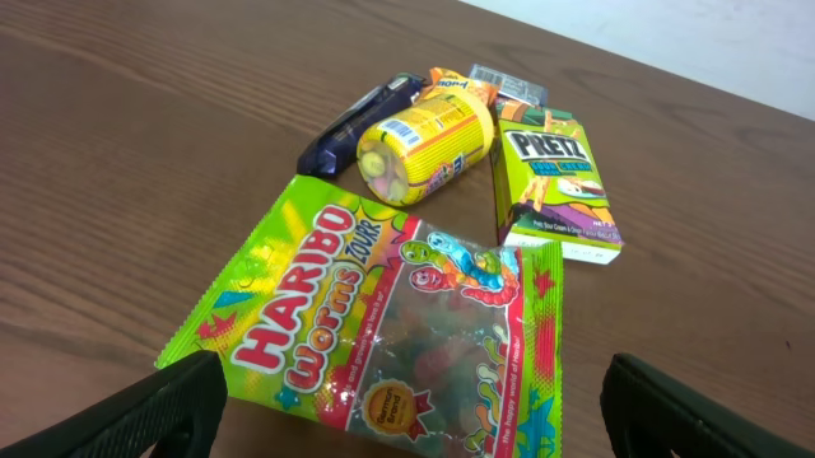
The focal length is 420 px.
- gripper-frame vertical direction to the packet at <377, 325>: down
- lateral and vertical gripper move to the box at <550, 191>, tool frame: 9.6 cm right; 2.9 cm down
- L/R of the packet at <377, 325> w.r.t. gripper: left
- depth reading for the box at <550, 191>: 28.4 cm
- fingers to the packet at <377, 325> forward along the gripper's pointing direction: 9.5 cm
